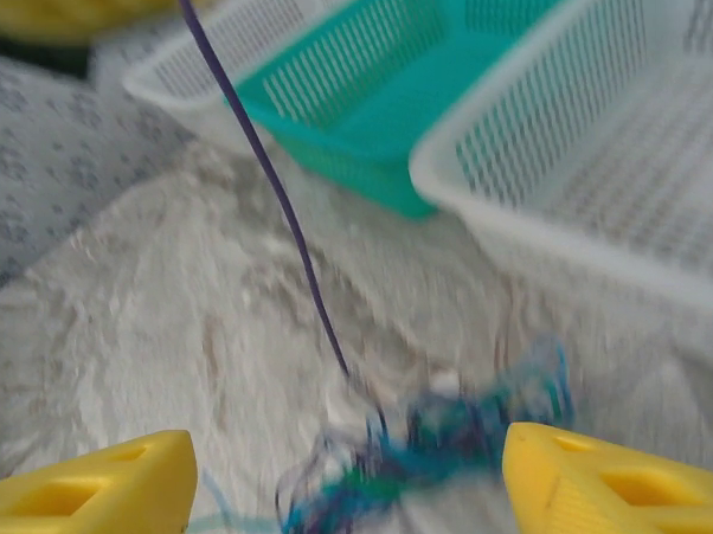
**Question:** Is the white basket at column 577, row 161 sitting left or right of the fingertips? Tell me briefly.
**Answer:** For the white basket at column 577, row 161, it's right.

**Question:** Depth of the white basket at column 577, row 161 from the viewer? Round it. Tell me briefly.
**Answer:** That's 37 cm.

